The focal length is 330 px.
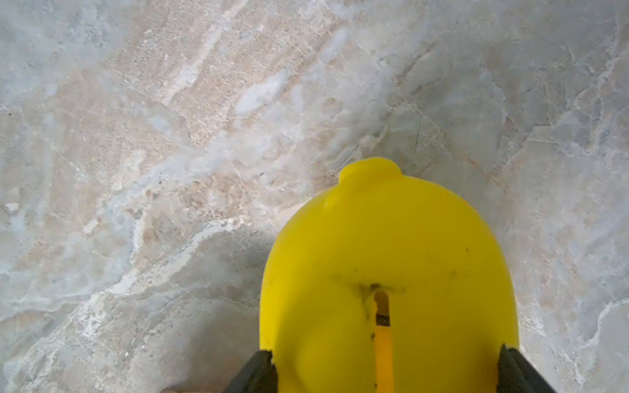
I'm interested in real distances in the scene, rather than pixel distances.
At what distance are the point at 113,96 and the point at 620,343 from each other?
328 millimetres

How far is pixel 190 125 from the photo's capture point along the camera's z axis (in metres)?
0.216

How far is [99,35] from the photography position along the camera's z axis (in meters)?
0.230

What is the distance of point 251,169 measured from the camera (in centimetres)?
20.7

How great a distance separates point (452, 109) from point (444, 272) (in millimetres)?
122

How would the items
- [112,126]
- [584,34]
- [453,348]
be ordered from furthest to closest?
[112,126] → [584,34] → [453,348]

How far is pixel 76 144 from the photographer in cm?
23.5

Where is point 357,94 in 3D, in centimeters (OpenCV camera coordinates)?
(2.6, -5.6, 19.0)

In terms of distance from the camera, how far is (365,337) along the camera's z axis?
8.3cm

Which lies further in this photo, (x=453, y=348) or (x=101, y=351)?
(x=101, y=351)

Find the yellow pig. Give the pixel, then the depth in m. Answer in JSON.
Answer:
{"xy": [383, 237], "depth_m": 0.089}

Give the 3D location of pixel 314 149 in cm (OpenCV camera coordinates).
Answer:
(0.2, -2.6, 19.8)

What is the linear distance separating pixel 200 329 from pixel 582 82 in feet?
0.854

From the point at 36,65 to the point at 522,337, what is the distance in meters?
0.333

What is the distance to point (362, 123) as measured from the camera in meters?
0.190

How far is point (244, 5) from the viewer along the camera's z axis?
206 mm

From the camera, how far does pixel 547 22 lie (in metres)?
0.161
